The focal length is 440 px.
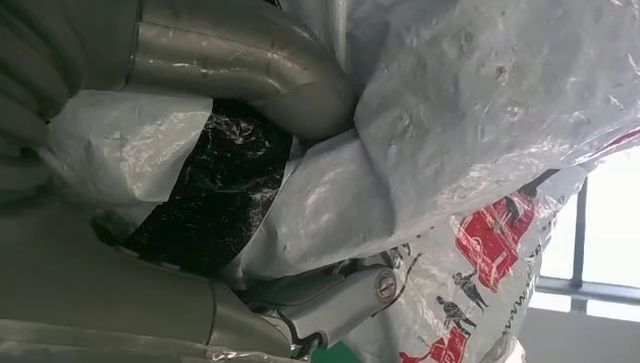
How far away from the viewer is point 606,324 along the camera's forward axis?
2016mm

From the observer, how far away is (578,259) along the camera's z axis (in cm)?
222.5

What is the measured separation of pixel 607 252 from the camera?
2122mm

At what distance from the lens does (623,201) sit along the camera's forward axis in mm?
2041

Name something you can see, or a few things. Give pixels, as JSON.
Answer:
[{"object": "package", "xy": [535, 76]}]

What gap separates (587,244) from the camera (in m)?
2.183

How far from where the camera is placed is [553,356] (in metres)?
2.164

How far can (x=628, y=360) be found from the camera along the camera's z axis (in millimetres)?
1969

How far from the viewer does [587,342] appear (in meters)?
2.070
